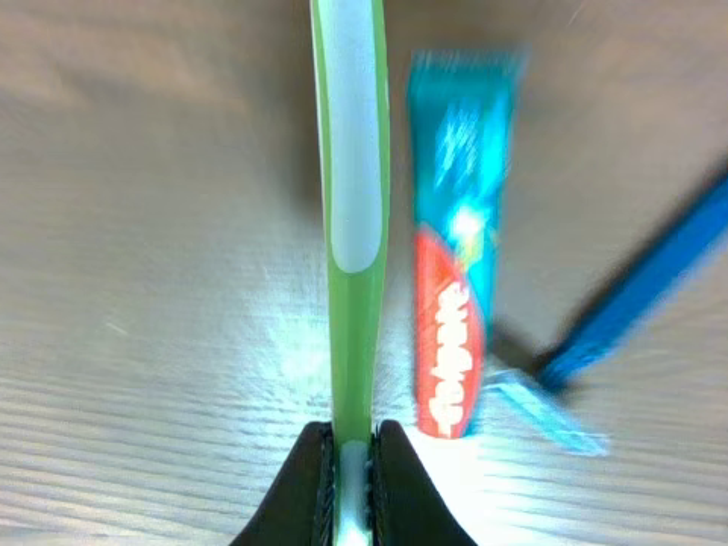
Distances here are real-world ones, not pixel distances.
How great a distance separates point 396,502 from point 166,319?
0.147 m

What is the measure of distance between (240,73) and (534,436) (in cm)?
17.4

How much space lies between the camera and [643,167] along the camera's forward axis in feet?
0.565

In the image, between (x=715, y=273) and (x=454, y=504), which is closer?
(x=715, y=273)

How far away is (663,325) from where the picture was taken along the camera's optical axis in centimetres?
18.5

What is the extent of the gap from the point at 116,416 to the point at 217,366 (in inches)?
1.95

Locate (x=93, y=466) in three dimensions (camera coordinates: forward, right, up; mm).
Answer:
(201, -114, -82)

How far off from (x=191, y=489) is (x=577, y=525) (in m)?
0.160

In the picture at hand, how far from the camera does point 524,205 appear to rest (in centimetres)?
17.5

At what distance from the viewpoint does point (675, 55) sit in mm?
164

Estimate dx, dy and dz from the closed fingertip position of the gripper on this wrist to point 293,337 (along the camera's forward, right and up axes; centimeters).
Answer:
(9.2, -2.2, 0.9)

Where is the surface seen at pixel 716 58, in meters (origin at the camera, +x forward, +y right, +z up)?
(0.164, 0.115, 0.070)

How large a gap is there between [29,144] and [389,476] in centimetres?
17.8

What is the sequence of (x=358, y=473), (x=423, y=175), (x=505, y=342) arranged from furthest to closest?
(x=505, y=342) → (x=423, y=175) → (x=358, y=473)

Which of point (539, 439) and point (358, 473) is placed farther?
point (539, 439)

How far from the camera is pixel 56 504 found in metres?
0.205

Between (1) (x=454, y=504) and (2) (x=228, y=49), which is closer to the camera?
(2) (x=228, y=49)

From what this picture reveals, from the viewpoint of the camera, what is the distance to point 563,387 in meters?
0.191

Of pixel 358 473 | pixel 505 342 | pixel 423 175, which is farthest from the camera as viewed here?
pixel 505 342

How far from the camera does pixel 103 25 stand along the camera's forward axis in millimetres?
163

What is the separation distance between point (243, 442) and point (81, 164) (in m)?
0.123

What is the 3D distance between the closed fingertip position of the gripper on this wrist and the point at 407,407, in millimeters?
102

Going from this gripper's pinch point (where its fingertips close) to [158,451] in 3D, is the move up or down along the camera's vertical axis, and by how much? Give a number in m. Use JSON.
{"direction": "down", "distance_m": 0.040}

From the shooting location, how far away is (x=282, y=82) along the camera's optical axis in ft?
0.547

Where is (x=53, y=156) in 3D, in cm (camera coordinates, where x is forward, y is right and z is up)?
(17.2, -11.3, 4.2)

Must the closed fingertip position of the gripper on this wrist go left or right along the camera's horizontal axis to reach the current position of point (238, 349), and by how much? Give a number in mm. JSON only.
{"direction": "left", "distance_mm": 43}

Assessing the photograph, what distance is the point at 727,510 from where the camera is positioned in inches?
7.95
